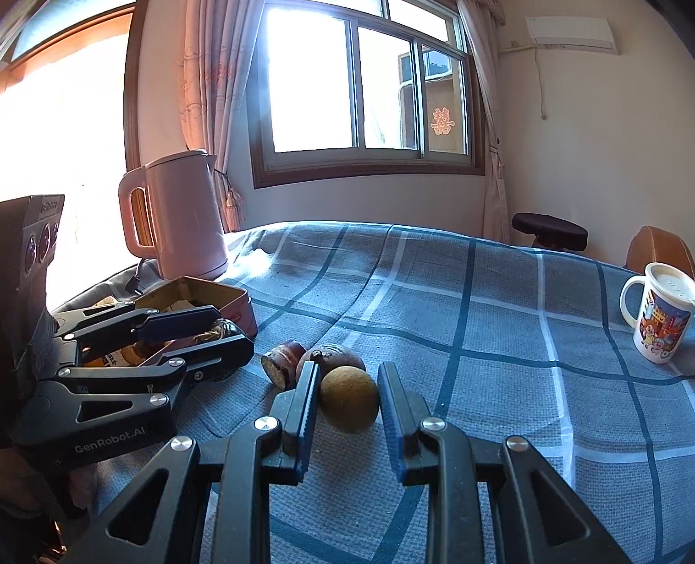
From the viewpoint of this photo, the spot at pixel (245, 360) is 0.144 m away.
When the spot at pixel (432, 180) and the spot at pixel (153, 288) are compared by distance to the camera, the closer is the spot at pixel (153, 288).
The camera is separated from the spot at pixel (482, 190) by 2.070 m.
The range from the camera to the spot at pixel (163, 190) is 0.372 m.
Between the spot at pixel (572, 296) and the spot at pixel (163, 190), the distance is 0.625 m.
